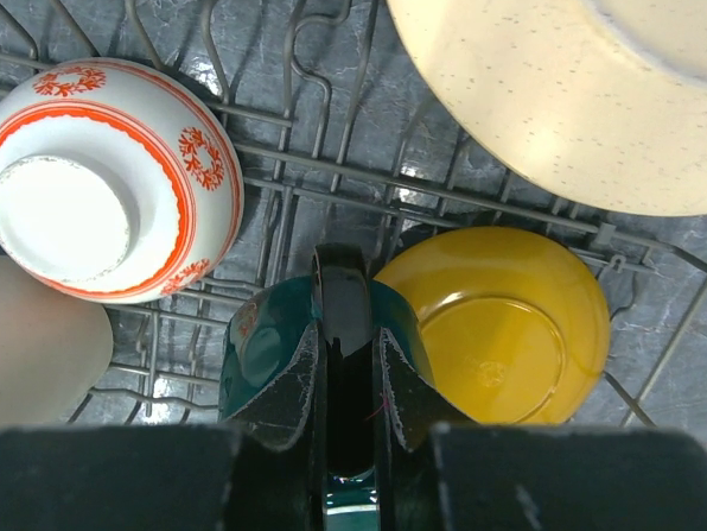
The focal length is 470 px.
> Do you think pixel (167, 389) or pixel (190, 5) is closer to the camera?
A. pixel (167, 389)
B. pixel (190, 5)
B
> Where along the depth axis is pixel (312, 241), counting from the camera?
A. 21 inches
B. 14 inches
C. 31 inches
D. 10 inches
D
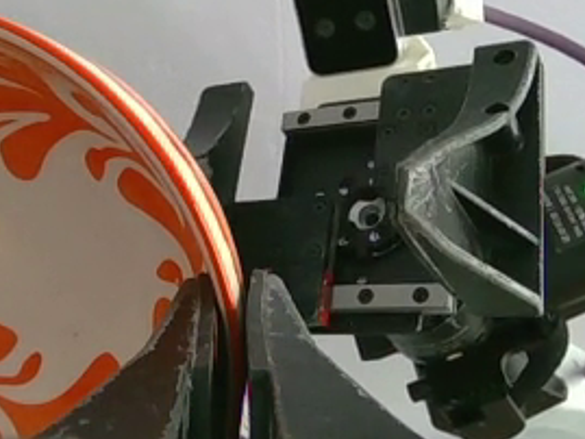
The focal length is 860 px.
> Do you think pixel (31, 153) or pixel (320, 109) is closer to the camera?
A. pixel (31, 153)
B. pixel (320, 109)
A
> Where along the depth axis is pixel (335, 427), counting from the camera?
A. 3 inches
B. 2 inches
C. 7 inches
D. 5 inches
A
